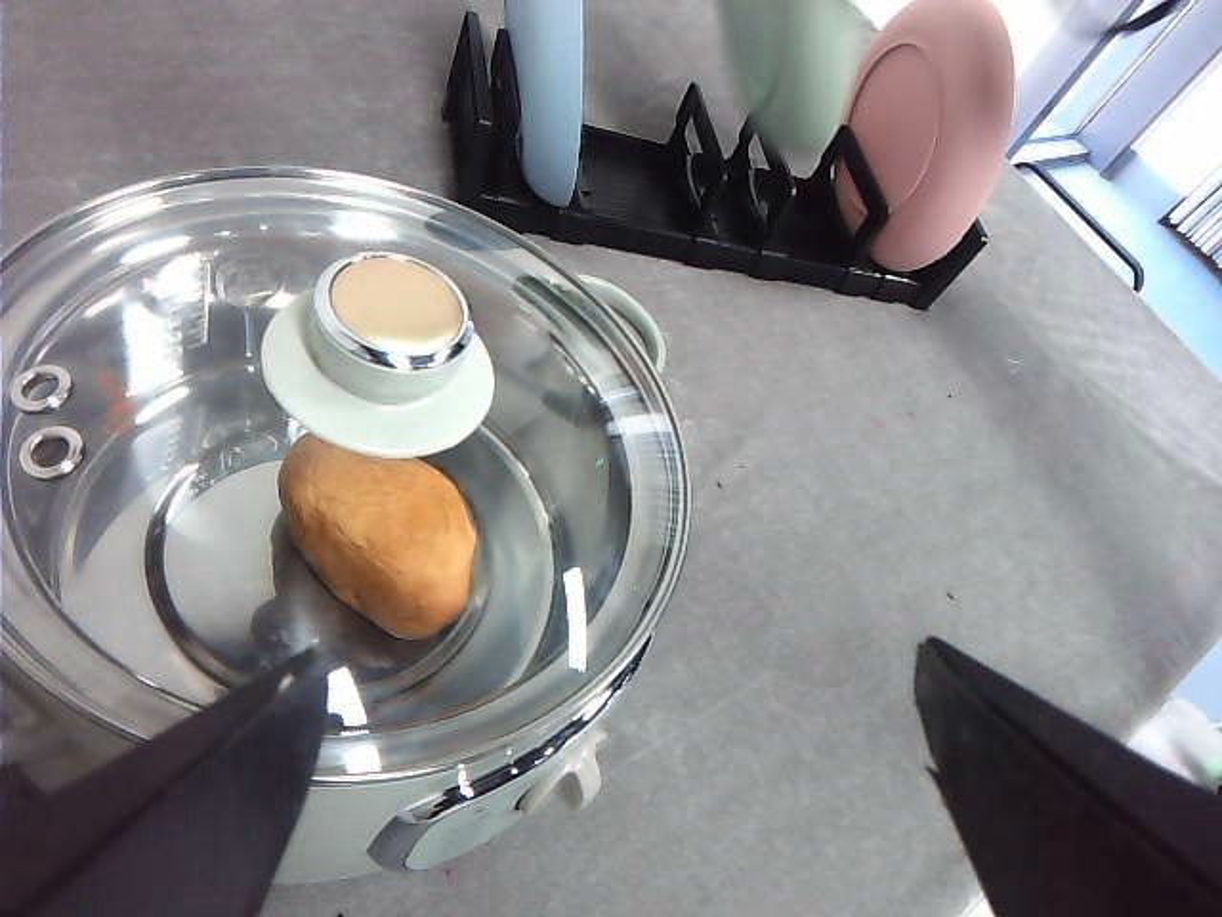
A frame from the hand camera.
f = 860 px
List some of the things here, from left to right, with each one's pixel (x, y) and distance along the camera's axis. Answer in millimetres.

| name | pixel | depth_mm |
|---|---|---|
| white electric cooking pot | [149, 570] | 347 |
| black dish rack | [676, 199] | 685 |
| pink plate | [930, 113] | 613 |

